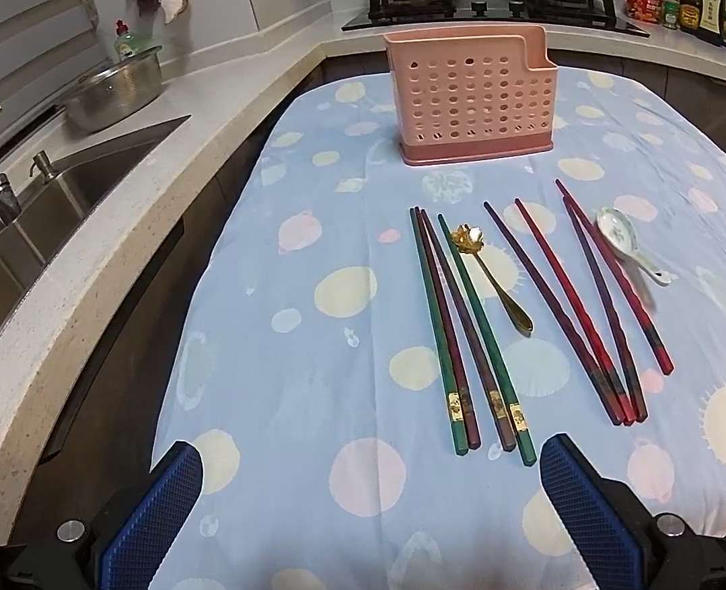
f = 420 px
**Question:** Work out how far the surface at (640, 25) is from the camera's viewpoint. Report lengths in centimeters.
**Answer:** About 78.6 cm from the camera.

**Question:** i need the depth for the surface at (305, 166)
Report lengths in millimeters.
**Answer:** The depth is 486 mm.

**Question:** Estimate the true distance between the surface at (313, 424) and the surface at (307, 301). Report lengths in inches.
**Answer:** About 4.3 in.

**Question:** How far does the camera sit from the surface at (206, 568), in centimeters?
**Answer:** Somewhere near 19.5 cm.

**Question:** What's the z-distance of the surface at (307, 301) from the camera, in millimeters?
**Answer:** 332 mm or so.

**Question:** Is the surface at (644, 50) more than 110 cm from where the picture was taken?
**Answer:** no

